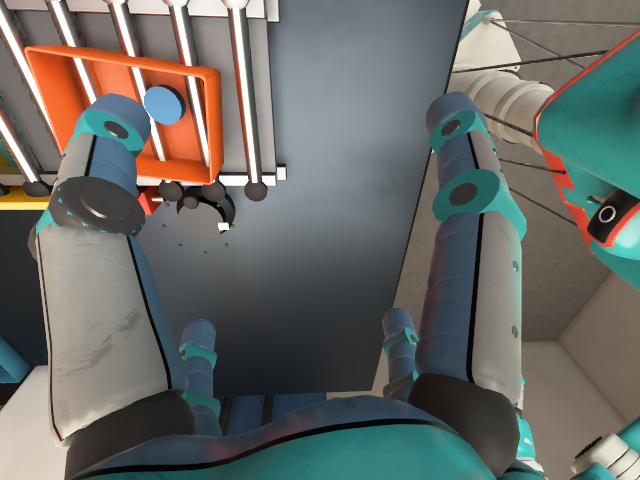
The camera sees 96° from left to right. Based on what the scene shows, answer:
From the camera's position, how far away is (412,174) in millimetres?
625

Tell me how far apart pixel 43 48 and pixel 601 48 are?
1.883 m

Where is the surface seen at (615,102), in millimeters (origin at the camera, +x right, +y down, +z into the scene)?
(347, -161, 341)

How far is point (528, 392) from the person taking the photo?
6.991ft

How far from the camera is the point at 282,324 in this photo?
88.8 centimetres

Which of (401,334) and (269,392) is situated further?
(269,392)

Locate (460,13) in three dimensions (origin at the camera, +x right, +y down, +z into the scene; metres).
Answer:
(0.226, -0.365, 0.468)

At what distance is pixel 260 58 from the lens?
0.455 meters

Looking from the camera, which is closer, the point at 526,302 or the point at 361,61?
the point at 361,61

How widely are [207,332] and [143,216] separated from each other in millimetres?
98

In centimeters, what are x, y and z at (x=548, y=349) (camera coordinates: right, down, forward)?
(191.3, 91.7, 243.3)

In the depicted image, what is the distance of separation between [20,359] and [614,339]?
3218mm

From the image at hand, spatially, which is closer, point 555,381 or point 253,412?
point 253,412

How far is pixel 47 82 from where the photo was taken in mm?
397

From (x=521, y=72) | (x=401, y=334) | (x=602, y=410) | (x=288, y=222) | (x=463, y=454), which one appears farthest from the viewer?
(x=602, y=410)

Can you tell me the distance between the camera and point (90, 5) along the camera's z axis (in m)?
0.397

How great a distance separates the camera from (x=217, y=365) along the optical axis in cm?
99.5

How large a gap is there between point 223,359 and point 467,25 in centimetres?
144.4

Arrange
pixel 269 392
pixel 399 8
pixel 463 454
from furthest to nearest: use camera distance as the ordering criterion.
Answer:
pixel 269 392, pixel 399 8, pixel 463 454

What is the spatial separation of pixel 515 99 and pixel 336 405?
2.967 ft

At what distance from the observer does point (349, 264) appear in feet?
2.502

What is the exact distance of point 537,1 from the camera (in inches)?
45.05

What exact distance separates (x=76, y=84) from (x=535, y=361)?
308.4cm
